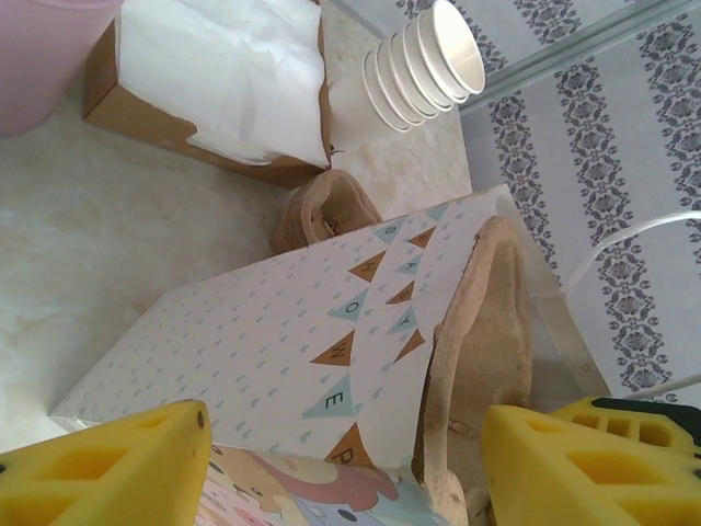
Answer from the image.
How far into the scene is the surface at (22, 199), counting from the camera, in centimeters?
about 27.4 cm
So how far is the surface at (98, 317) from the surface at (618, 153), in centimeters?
about 81.2 cm
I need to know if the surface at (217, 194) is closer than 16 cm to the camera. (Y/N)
N
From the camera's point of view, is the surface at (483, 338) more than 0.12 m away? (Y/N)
Y
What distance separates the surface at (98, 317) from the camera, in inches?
about 11.5 in
